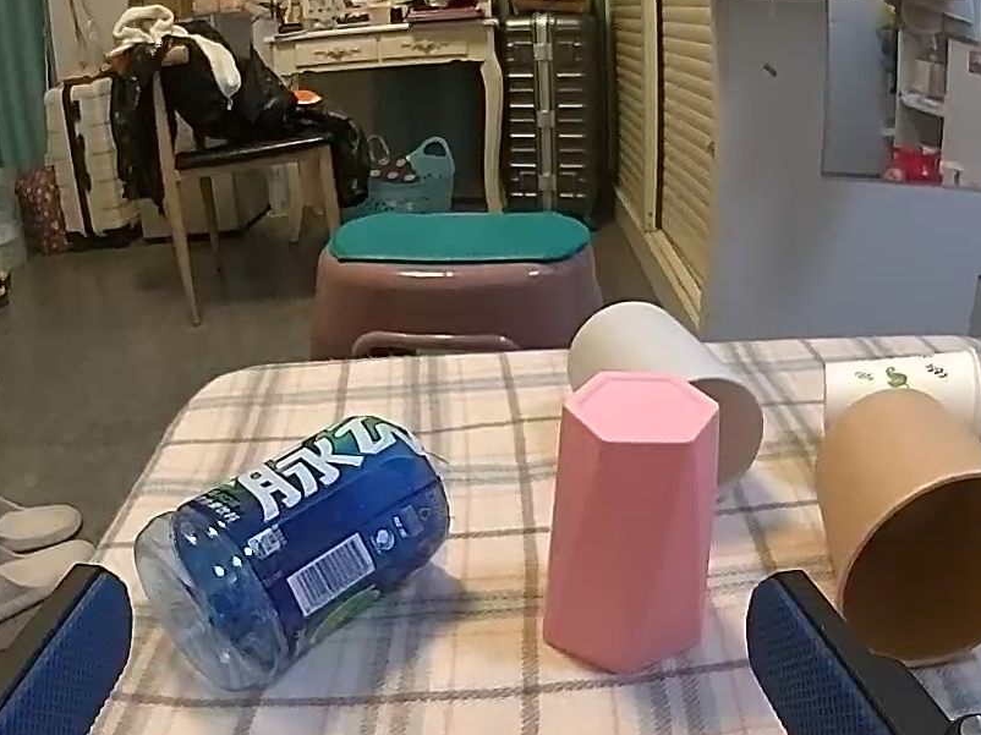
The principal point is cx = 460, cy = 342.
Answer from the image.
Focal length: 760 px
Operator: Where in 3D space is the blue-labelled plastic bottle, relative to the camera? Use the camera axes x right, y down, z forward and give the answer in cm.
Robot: (-4.7, 6.5, 24.7)
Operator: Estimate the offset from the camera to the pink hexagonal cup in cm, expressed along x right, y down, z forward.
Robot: (6.0, 5.2, 23.3)
